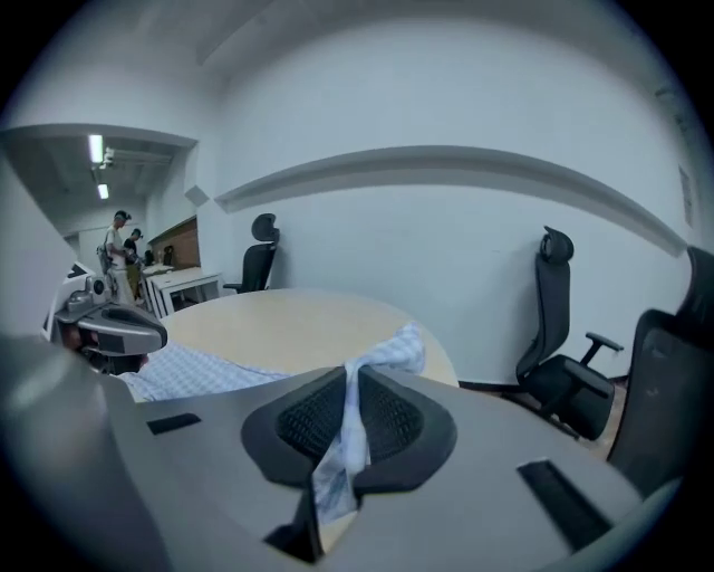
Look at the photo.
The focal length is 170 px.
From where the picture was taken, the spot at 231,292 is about 141 centimetres away.
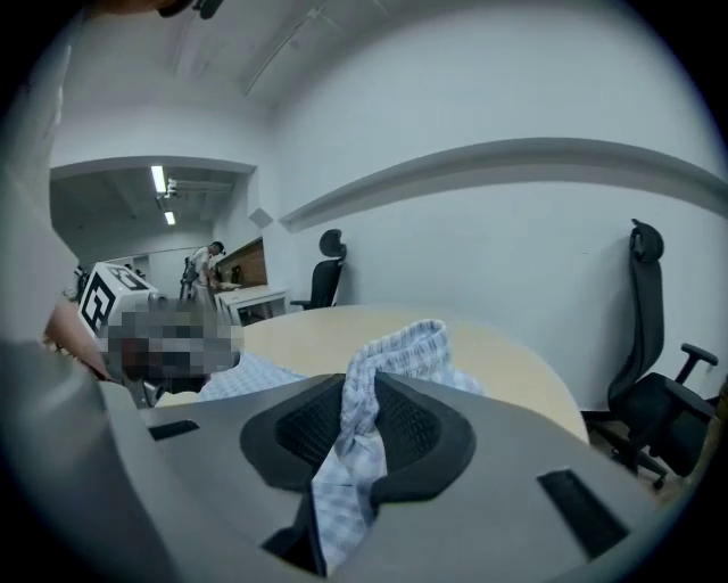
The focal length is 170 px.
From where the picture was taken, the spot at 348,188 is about 108 centimetres away.
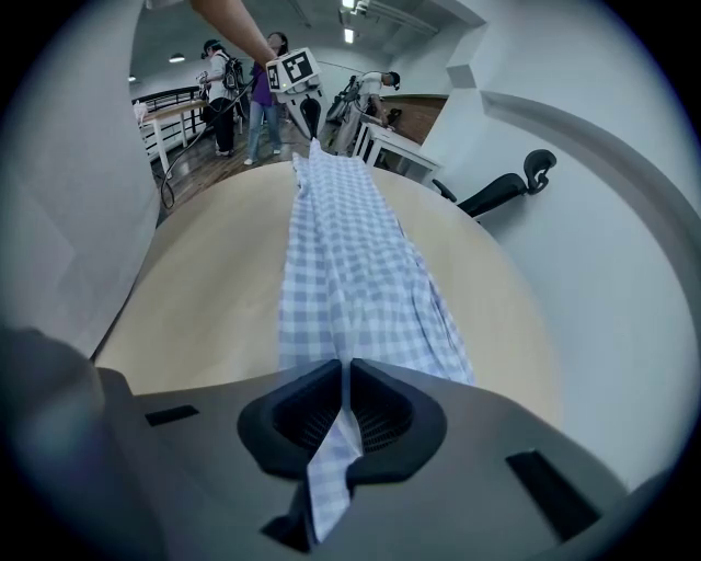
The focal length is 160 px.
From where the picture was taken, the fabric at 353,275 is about 20 centimetres away.
